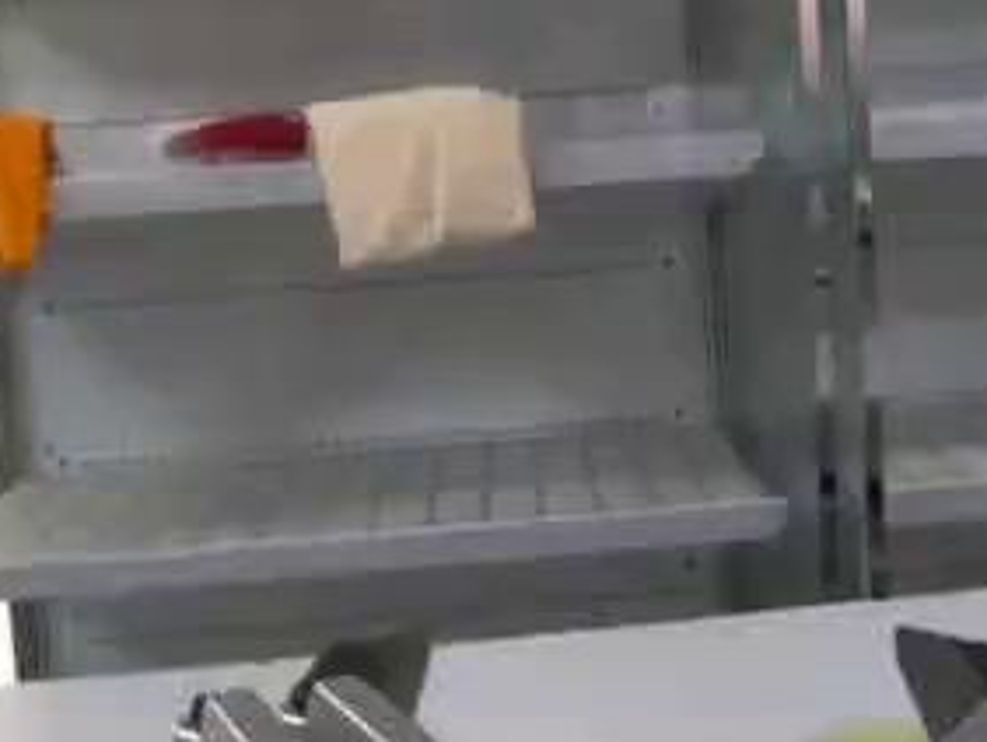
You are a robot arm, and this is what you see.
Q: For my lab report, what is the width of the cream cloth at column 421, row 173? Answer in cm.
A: It measures about 19.4cm.
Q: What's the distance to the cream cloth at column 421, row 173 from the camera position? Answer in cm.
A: That's 109.2cm.
